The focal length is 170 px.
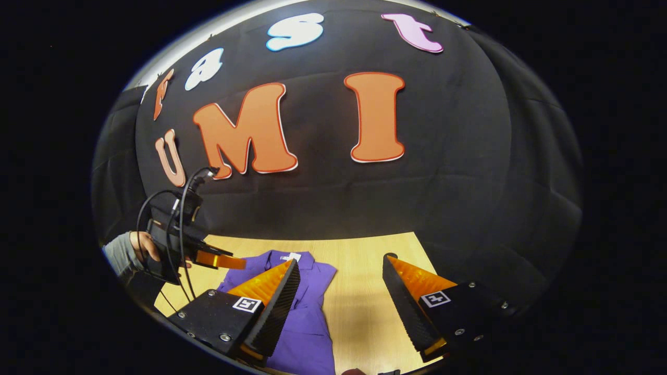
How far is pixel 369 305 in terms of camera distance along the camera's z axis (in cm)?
35.7

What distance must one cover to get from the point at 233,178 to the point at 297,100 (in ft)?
1.161

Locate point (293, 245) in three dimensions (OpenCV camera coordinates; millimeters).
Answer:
(-178, 264, 674)

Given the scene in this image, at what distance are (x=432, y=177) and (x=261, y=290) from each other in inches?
23.13

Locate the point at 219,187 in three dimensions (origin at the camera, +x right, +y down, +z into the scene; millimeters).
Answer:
(-428, -17, 515)

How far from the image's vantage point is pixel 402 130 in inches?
16.32

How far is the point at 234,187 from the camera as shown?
512 mm

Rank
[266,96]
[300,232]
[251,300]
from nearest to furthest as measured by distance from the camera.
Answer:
[251,300] < [266,96] < [300,232]

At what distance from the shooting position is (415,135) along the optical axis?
16.54 inches

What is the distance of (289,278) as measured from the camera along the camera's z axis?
0.109 m

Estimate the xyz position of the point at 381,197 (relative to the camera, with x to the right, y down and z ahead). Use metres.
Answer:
(0.162, 0.023, 0.559)

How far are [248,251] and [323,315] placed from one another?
1.567ft

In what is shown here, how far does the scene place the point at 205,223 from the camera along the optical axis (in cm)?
64.2

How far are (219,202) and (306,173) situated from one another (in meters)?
0.408

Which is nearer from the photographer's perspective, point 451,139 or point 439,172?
point 451,139

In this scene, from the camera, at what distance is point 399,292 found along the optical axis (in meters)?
0.088

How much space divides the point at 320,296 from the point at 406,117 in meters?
0.634

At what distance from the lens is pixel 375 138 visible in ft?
1.411

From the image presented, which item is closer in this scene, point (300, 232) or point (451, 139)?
point (451, 139)

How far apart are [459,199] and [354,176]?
0.446 m

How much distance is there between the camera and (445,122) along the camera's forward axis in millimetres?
384

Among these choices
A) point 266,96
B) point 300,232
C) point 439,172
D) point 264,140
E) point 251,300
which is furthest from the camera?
point 300,232
